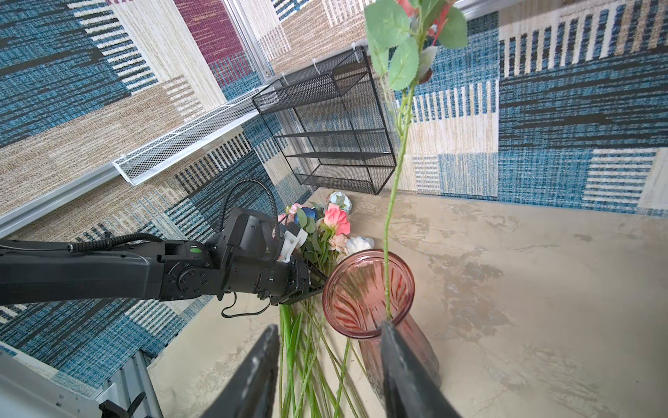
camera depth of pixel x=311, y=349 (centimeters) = 44.8
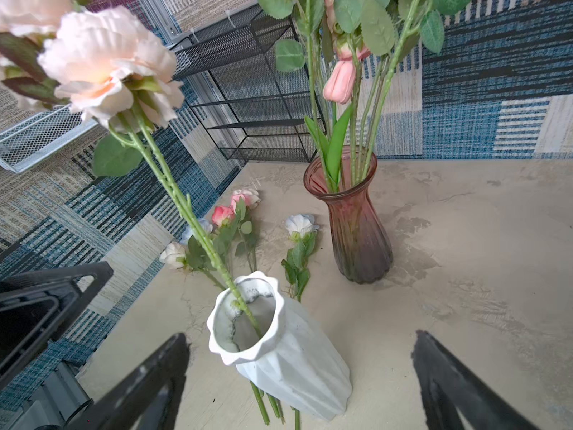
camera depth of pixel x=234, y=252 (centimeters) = 61.9
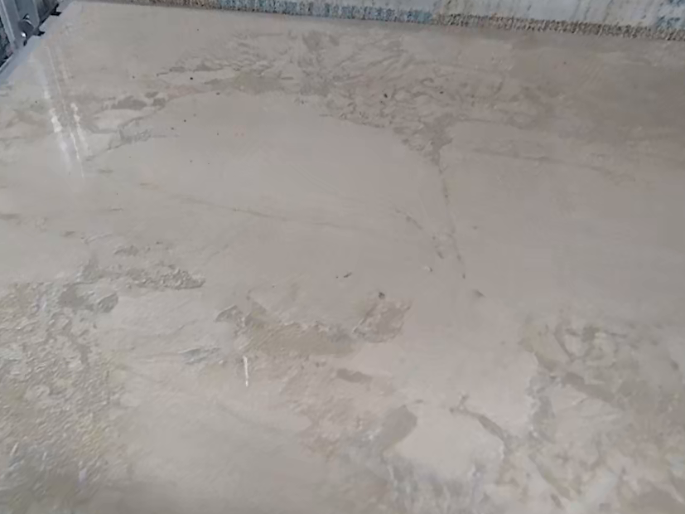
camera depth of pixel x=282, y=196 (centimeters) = 26.5
